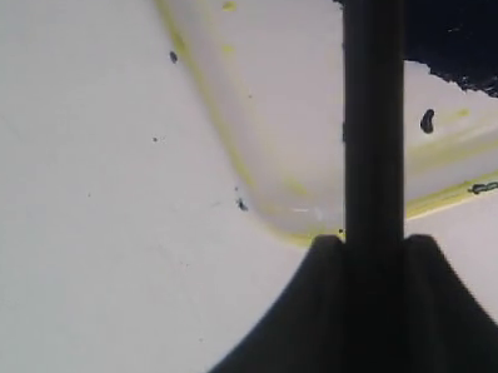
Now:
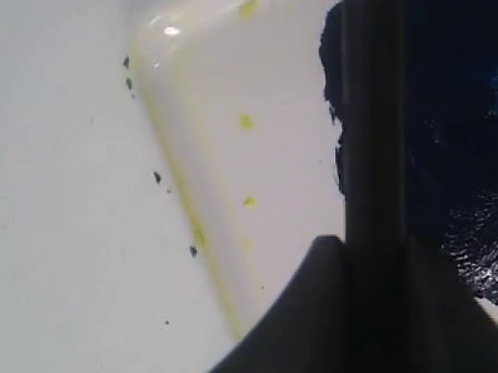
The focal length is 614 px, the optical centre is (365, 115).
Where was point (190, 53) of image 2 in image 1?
out of view
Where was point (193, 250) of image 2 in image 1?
[173, 56]
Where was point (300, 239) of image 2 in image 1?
[285, 42]
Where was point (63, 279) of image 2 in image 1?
[41, 102]
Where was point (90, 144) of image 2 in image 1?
out of view
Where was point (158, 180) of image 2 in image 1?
out of view
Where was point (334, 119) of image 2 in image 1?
out of view
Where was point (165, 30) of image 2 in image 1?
out of view
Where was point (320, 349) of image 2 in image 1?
on the gripper
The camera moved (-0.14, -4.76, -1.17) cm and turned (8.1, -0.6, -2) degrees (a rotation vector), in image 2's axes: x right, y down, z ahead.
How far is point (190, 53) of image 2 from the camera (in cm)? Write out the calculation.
Same point in image 1: out of view, so can't triangulate
Depth by eye ≈ 26.2 cm
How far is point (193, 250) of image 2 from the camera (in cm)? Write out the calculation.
Same point in image 1: (173, 56)
Lens distortion: small
Corrected for the turn = (173, 56) rotated by (-8.1, 0.6, 2) degrees = (181, 137)
Shift in y = 137 - 250 = -113 px
Pixels from centre = 137 - 115 = 22 px
Depth = (focal length × move down - pixels from centre × move ahead) / shift = (614 × (-4.76) - 22 × (-1.17)) / (-113) = (-2922.64 - (-25.74)) / (-113) = -2896.9 / (-113) = 25.6 cm
